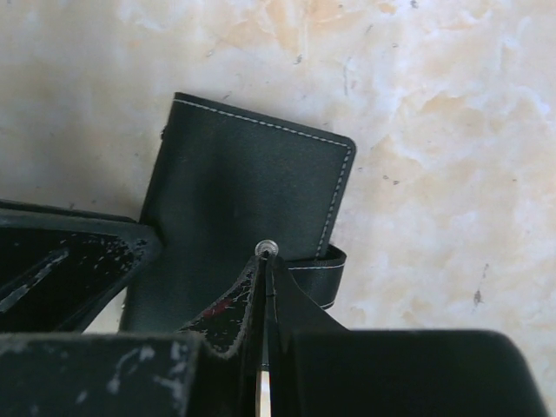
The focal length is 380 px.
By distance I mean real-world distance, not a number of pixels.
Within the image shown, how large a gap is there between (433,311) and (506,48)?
5.03 inches

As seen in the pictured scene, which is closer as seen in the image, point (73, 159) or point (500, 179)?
point (73, 159)

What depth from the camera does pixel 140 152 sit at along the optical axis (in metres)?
0.16

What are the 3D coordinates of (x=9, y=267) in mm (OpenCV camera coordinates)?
(-78, 17, 107)

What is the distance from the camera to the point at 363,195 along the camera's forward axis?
0.563ft

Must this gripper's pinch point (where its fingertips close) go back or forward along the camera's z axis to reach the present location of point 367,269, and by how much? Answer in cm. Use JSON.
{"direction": "forward", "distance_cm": 3.0}

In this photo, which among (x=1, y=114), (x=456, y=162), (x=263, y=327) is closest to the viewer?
(x=263, y=327)

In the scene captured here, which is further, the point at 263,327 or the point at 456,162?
the point at 456,162

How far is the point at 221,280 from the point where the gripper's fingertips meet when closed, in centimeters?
2.5

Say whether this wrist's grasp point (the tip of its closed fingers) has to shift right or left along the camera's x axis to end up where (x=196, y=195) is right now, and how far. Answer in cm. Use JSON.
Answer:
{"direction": "left", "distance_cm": 2.9}

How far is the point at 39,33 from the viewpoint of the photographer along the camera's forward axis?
14.4cm

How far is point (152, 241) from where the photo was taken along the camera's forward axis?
0.15 m

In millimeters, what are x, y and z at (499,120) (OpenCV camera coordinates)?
(103, -41, 173)

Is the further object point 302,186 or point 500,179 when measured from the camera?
point 500,179

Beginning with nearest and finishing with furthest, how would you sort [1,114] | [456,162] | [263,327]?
1. [263,327]
2. [1,114]
3. [456,162]

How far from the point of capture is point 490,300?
0.625ft

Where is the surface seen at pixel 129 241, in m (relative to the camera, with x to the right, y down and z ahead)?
(-0.054, 0.012, 0.137)

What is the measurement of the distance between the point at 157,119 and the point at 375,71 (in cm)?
9.5

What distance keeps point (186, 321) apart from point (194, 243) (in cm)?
3.6

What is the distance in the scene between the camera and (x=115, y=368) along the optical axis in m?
0.03

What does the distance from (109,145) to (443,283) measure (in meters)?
0.17

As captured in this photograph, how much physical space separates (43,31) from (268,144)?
0.10 m

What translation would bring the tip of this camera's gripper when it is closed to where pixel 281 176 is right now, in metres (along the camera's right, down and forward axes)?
(0.005, -0.034, 0.005)

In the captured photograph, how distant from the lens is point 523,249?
7.38 inches

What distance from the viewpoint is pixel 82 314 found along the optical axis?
0.13 m

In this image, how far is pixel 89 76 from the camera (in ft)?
0.49

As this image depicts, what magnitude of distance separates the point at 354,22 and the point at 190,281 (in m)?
0.13
